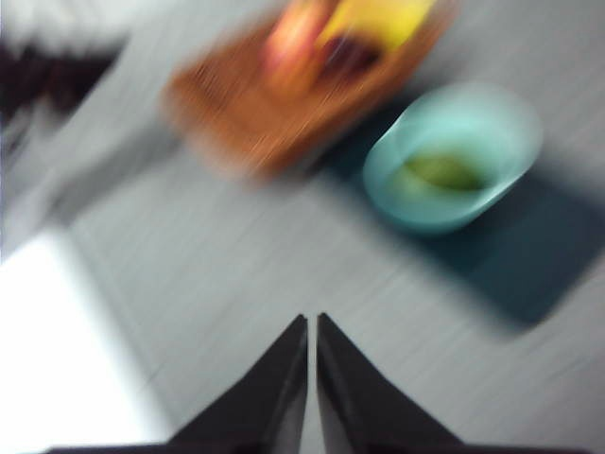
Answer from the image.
Q: Tell me the distance between the point at x=72, y=270 and the point at x=580, y=37. Measure in inches. Just the number.
A: 25.0
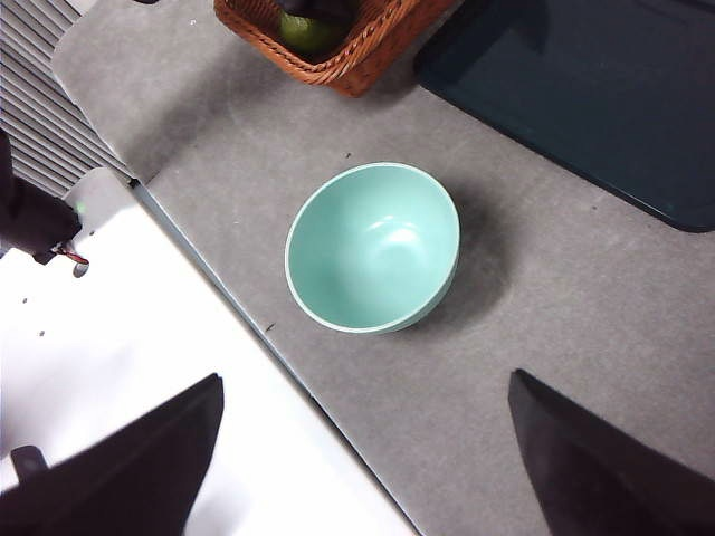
Q: Tell me the distance between the point at x=603, y=460 and the point at x=43, y=236. Measure in inches. Just the number.
A: 20.8
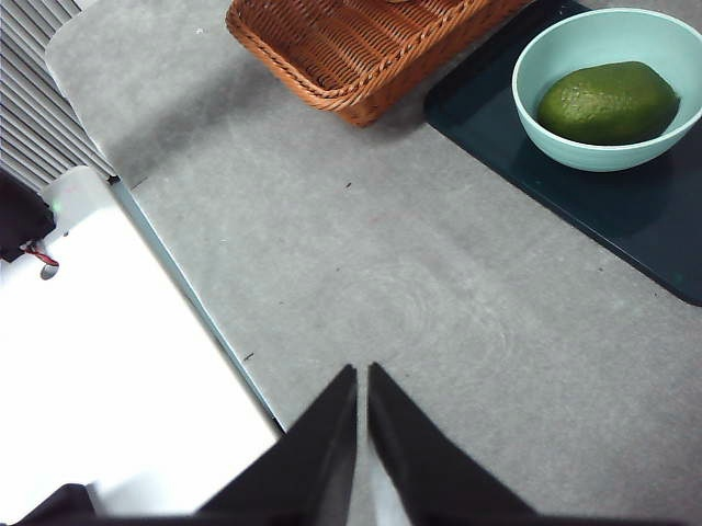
Q: Tell me the distance between the point at x=120, y=336 and the point at x=614, y=324. Measure in inches. Just the number.
A: 14.2
